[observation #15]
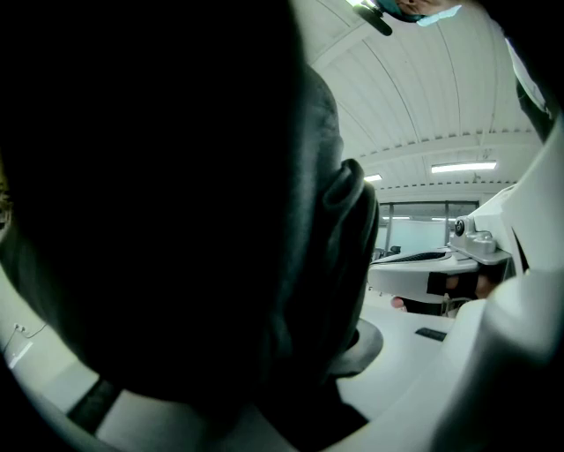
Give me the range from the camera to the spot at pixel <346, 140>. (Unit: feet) roughly 6.7 feet
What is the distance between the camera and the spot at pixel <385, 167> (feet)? roughly 8.3 feet
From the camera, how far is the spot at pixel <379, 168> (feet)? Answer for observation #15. roughly 8.6 feet
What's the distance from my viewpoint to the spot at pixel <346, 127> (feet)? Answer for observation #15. roughly 5.6 feet
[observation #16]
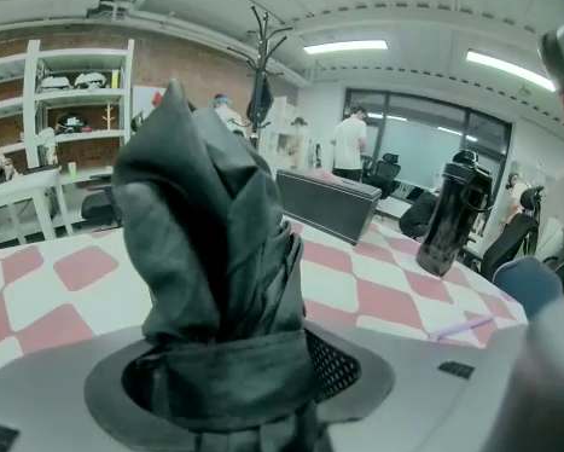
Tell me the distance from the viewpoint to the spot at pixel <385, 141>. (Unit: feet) roughly 12.7 feet
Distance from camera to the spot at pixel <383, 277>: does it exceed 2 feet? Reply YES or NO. NO
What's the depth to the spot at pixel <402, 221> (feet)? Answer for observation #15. roughly 11.2 feet
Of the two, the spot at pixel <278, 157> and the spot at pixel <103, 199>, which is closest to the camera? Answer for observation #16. the spot at pixel <103, 199>
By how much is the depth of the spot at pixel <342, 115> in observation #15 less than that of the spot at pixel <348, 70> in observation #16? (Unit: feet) 6.0 feet
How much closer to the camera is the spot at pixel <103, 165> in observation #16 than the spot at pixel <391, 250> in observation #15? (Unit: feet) 5.1 feet
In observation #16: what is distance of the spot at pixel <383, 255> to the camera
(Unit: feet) roughly 1.1 feet
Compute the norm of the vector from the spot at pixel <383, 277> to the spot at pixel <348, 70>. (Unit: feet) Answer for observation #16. roughly 16.0 feet
